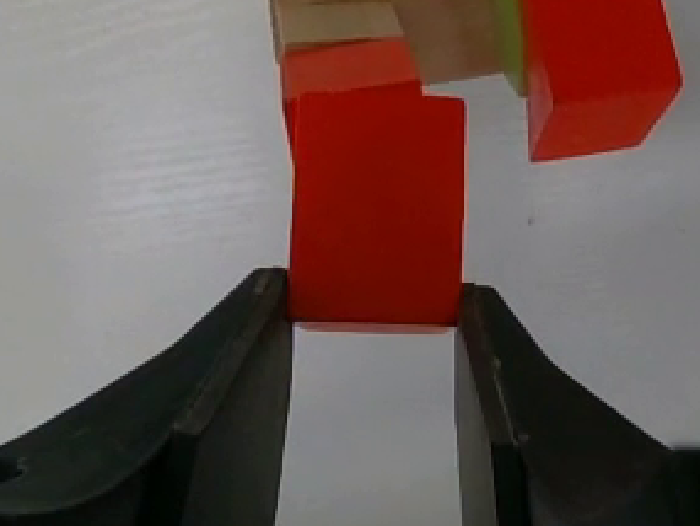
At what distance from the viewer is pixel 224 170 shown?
0.296 m

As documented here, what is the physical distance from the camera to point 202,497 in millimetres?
86

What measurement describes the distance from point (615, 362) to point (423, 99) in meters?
0.234

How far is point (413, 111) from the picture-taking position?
0.457 feet

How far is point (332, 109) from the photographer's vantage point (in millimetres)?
140

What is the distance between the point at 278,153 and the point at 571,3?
13.4 centimetres

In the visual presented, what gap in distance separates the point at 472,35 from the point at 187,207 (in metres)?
0.124

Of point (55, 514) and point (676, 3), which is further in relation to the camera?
point (676, 3)

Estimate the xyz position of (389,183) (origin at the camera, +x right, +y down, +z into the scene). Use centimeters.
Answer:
(0.6, -1.2, 14.0)

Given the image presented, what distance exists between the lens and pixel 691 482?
0.033m

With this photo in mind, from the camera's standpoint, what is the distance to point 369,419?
13.83 inches

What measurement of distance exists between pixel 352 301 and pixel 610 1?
81 millimetres

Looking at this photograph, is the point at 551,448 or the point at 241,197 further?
the point at 241,197

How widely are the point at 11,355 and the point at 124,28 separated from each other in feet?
0.391

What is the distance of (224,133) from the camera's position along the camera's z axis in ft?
0.951

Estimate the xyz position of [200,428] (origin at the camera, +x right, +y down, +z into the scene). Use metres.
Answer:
(-0.013, 0.015, 0.088)

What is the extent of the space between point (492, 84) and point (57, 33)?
126mm

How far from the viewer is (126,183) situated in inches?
11.65

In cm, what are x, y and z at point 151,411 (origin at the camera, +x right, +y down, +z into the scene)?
(-1.9, 1.4, 9.4)

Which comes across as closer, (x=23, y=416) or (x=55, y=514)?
(x=55, y=514)

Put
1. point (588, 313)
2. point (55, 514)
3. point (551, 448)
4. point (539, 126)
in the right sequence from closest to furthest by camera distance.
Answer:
1. point (55, 514)
2. point (551, 448)
3. point (539, 126)
4. point (588, 313)

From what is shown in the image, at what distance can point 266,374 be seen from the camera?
0.400 feet

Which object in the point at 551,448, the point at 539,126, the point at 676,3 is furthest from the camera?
the point at 676,3
